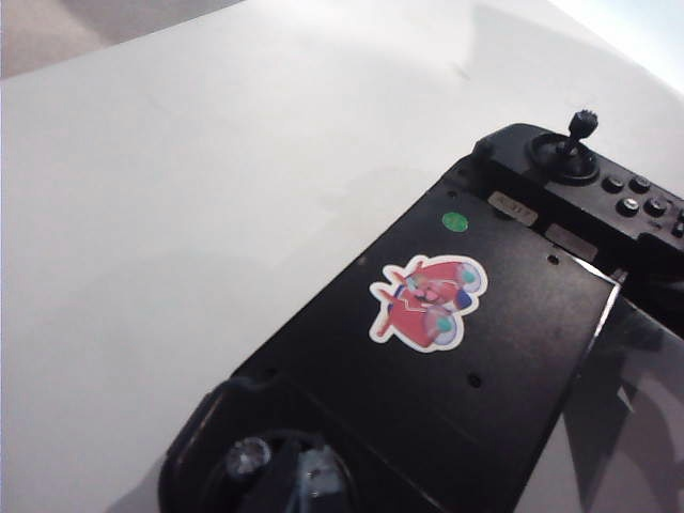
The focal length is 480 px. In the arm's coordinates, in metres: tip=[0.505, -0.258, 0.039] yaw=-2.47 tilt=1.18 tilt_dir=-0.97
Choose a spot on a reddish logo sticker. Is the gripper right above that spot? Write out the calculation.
Reddish logo sticker: at (429, 294)
Where the gripper would land: below the image
Offset right in the image ≈ 0.042 m
Offset up in the image ≈ 0.065 m
Image right, in the arm's axes = (cos(yaw), sin(yaw)) = (cos(-2.47), sin(-2.47)) = (-0.783, -0.622)
Image up, in the arm's axes = (-sin(yaw), cos(yaw)) = (0.622, -0.783)
Move = offset right × image right + offset up × image up = 0.042 × (-0.783, -0.622) + 0.065 × (0.622, -0.783) = (0.008, -0.077) m
Target = tip + move = (0.505, -0.258) + (0.008, -0.077) = (0.513, -0.335) m
Length of the move = √(0.008² + (-0.077)²) = 0.077 m
Lined up (within 0.02 m)? 0.077 ≥ 0.02, so no
